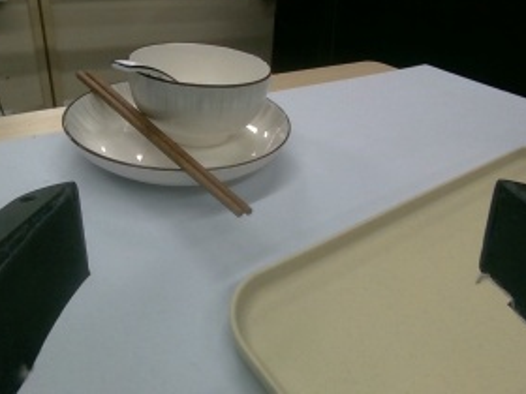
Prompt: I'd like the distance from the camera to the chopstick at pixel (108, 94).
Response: 34 cm

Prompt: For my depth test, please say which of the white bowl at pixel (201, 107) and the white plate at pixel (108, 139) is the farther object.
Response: the white plate

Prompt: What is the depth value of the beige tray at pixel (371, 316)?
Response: 21 cm

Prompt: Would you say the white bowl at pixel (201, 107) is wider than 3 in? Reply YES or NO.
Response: YES

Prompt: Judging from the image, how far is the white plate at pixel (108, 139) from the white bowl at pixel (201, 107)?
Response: 10 cm

